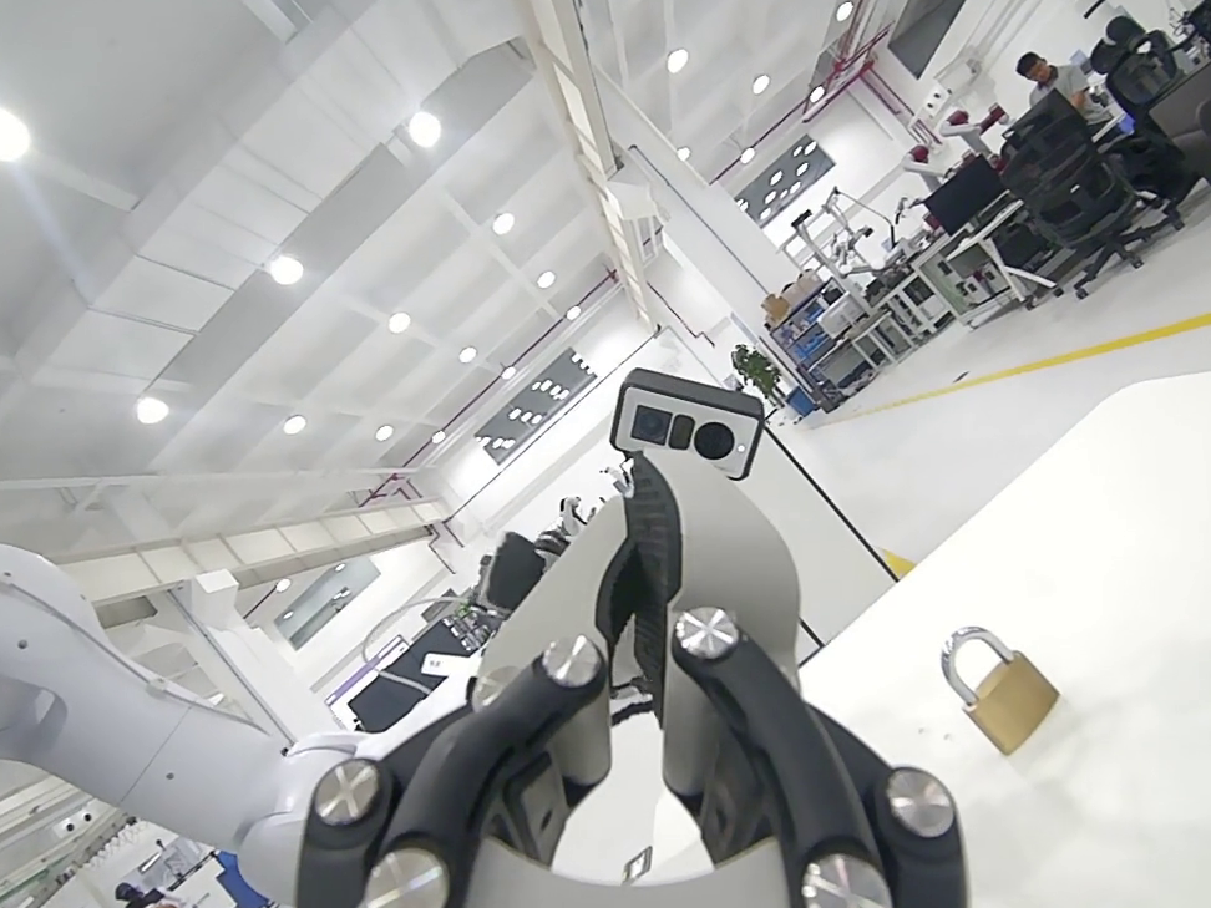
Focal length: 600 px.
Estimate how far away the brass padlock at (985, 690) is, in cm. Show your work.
Real span: about 4.3 cm
Edges: (965, 710), (1023, 655)
Apparent span = sqrt((1023 - 965)^2 + (710 - 655)^2) = 80 px
Depth = focal length * real span / apparent span = 600 * 4.3 / 80 = 32.2 cm
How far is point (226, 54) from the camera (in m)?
2.451
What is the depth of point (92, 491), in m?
3.752
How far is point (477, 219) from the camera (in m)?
4.633
